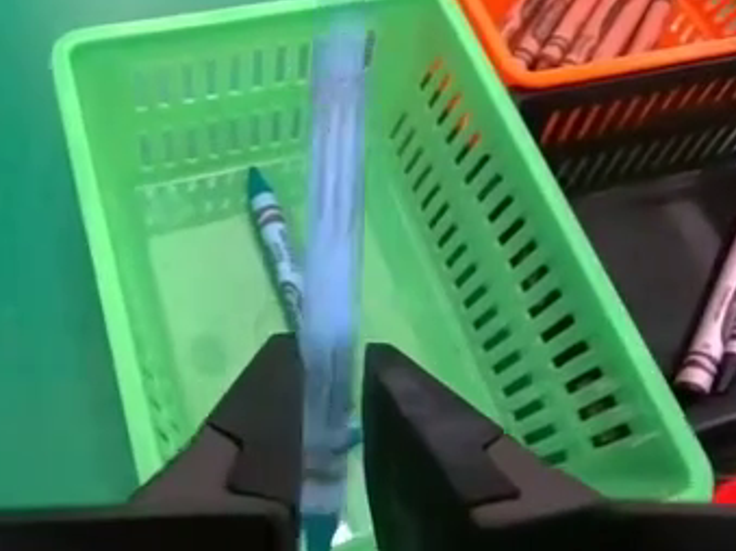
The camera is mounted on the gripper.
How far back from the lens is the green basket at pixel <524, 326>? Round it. Approximately 8 inches.
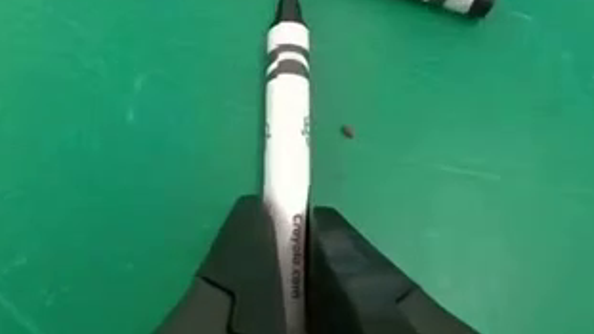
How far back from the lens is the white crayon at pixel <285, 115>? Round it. Approximately 4 inches.
